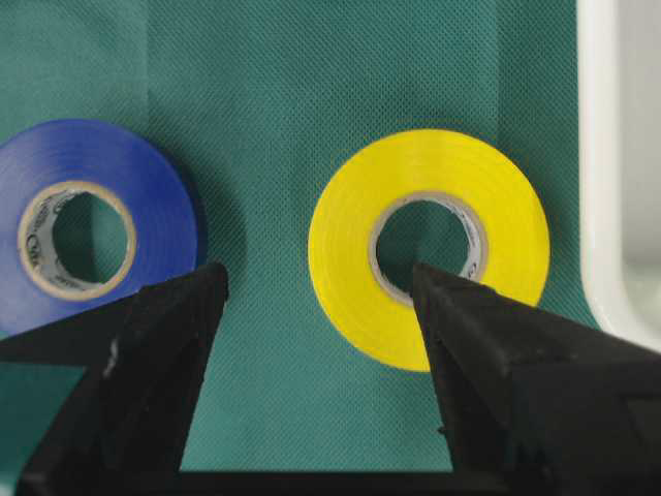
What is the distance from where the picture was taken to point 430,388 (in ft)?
0.740

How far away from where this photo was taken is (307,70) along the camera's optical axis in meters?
0.220

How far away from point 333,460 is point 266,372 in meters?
0.038

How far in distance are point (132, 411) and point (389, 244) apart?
0.426 feet

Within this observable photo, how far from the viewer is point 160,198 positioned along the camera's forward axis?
0.676 feet

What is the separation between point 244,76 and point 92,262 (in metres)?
0.080

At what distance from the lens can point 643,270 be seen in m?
0.220

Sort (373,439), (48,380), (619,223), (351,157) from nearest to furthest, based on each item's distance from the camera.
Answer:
(48,380)
(619,223)
(351,157)
(373,439)

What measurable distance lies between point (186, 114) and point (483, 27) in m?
0.101

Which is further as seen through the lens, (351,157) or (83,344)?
(351,157)

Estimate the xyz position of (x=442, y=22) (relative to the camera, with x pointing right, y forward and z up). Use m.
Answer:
(0.038, 0.218, 0.077)

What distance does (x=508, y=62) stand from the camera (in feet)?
0.717

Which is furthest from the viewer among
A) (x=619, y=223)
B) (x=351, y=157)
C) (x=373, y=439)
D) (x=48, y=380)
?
(x=373, y=439)

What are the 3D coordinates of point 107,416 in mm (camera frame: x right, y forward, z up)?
(-30, 93, -22)

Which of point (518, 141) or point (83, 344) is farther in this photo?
point (518, 141)

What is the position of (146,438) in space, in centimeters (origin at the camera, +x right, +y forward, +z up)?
(-3.1, 11.6, -3.1)

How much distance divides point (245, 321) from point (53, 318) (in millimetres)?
60

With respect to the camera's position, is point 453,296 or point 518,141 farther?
point 518,141

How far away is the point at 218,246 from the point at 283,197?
0.089 ft

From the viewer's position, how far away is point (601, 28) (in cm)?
17.6

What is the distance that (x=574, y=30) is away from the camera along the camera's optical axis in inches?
8.56

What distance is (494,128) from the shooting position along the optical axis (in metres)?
0.221

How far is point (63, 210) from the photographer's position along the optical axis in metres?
0.225
